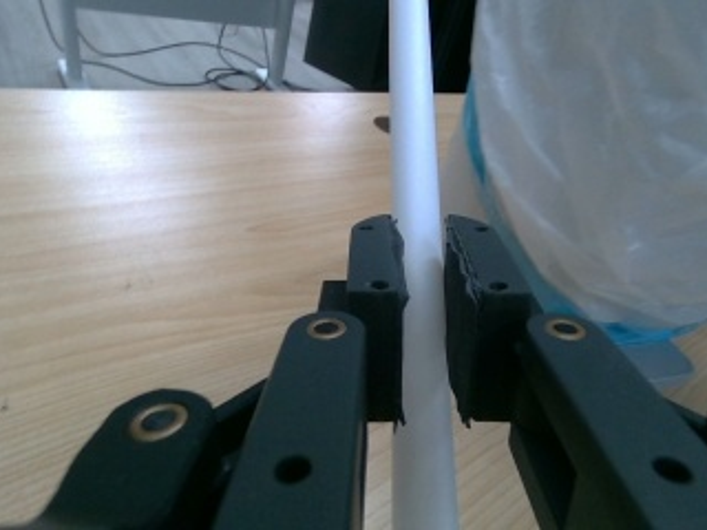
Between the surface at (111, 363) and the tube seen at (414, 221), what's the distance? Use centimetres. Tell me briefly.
Around 17.8 cm, point to point.
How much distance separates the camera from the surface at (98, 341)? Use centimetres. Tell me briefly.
Looks like 23.4 cm.
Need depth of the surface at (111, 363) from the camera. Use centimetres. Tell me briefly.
Roughly 22.6 cm.
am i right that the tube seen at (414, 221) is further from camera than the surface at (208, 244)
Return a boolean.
False
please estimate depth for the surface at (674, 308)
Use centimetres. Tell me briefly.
About 23.1 cm from the camera.
